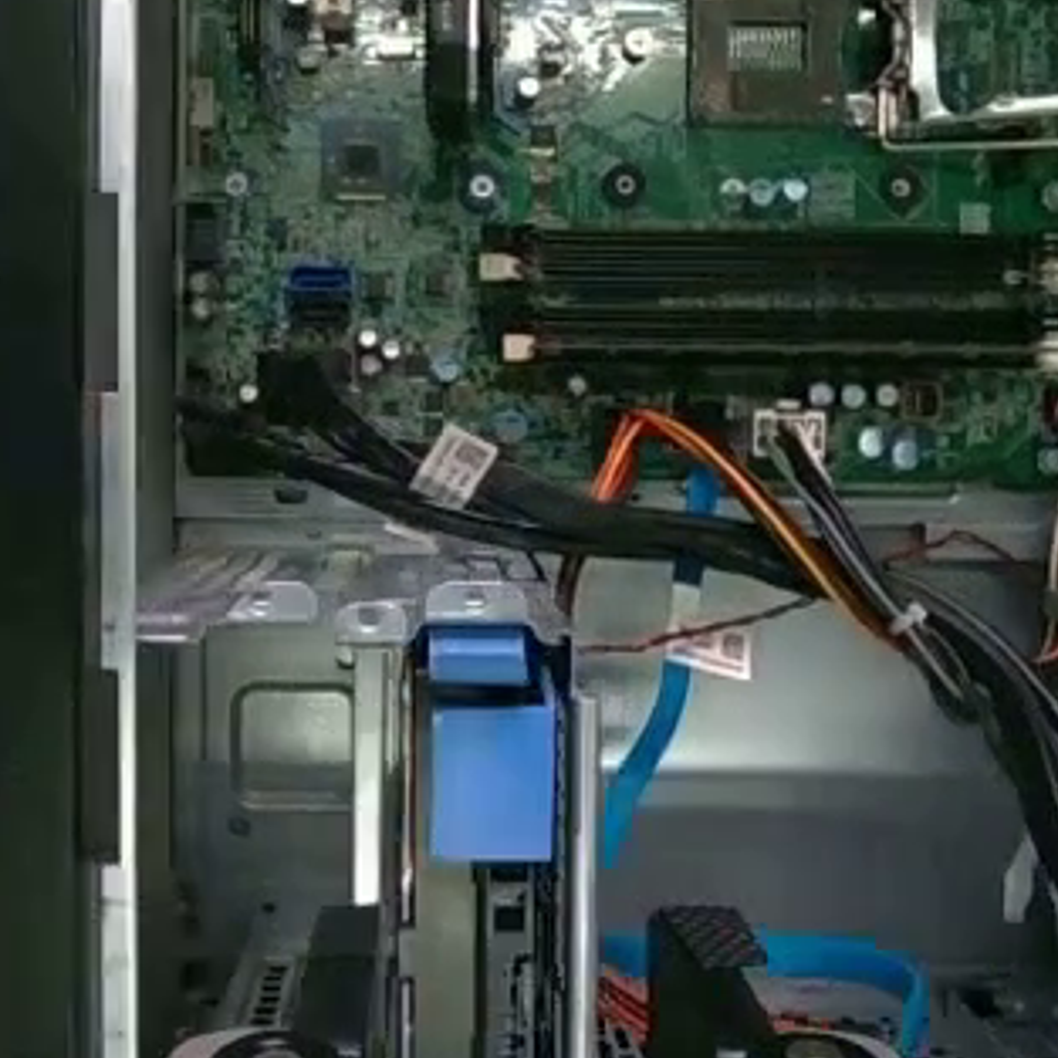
Input: Answer down or up: on screen, which way is the blue bracket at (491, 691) from the motherboard at (589, 123)?
Output: down
Input: Is a gripper opening of 1 centimetre wide enough to fit around the blue bracket?
Output: no
Input: hey, quick one: if someone slid the motherboard at (589, 123) over to the blue bracket, would it be getting closer to the camera or farther from it?
Output: closer
